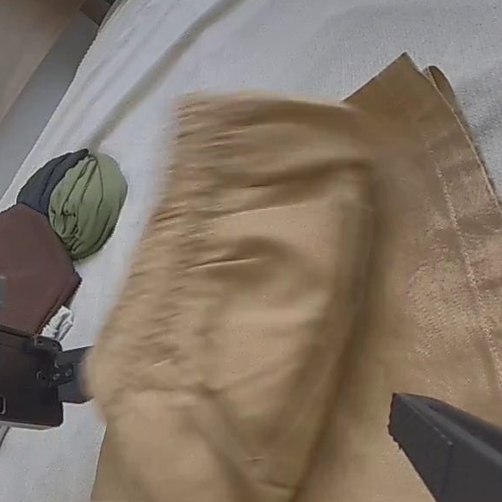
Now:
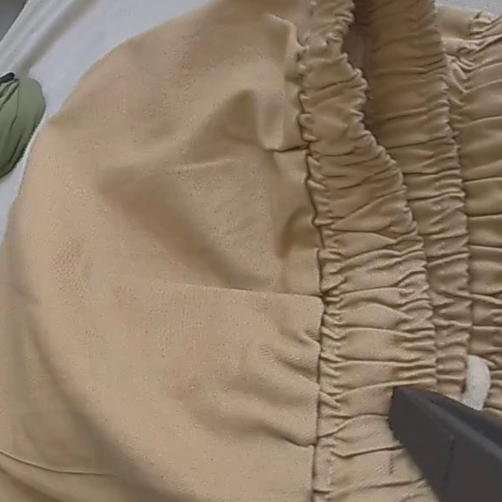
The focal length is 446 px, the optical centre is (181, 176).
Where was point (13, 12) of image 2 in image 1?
[65, 74]
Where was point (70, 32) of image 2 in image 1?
[140, 108]
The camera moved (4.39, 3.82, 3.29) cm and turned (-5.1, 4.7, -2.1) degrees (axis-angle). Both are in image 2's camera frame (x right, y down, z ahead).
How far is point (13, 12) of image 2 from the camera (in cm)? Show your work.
In image 1: (65, 74)
Lens distortion: too large to triangulate
Estimated depth ≈ 114.5 cm
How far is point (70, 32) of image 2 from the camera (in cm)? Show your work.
In image 1: (140, 108)
Lens distortion: too large to triangulate
Estimated depth ≈ 55.4 cm
